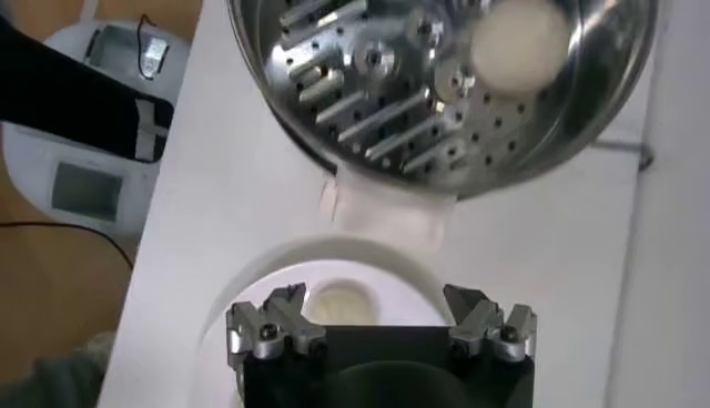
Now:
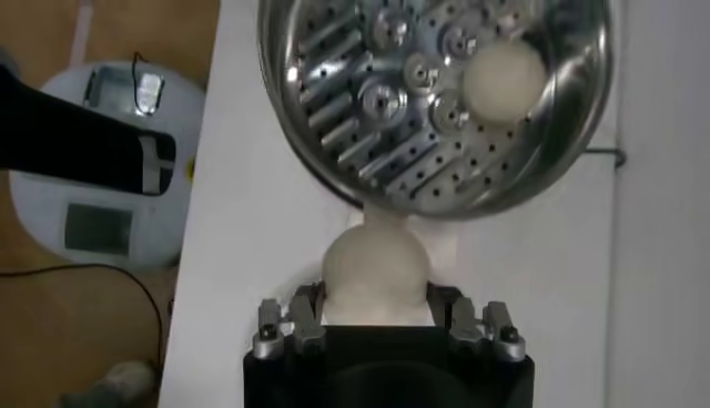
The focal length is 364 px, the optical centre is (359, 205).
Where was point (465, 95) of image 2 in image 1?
[472, 58]
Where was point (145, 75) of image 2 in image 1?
[152, 40]
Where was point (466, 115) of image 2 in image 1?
[471, 81]
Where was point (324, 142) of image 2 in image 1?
[303, 97]
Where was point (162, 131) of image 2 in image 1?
[161, 97]
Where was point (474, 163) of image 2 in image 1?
[475, 138]
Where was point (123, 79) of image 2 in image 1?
[129, 41]
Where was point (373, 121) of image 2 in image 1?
[361, 77]
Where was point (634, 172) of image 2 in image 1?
[662, 175]
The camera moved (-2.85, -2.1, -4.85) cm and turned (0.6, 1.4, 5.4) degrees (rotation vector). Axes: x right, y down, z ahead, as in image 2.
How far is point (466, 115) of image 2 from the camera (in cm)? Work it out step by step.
Match in image 1: (471, 81)
Lens distortion: small
With the camera's turn undone = (471, 81) rotated by (-0.6, -1.4, -5.4) degrees = (449, 77)
Parallax in y = 77 − 115 = -38 px
Pixels from centre = 77 − 205 = -128 px
Depth = (focal length × move down − pixels from centre × move ahead) ÷ parallax = (364 × (-2.1) − (-128) × (-4.85)) ÷ (-38) = (-764.4 − 620.8) ÷ (-38) = -1385.2 ÷ (-38) = 36.5 cm
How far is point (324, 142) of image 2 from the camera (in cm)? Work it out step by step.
Match in image 1: (303, 97)
Lens distortion: small
With the camera's turn undone = (303, 97) rotated by (-0.6, -1.4, -5.4) degrees = (284, 107)
Parallax in x = 284 − 324 = -40 px
Pixels from centre = 284 − 359 = -75 px
Depth = (focal length × move right − pixels from centre × move ahead) ÷ parallax = (364 × (-2.85) − (-75) × (-4.85)) ÷ (-40) = (-1037.4 − 363.75) ÷ (-40) = -1401.15 ÷ (-40) = 35.0 cm
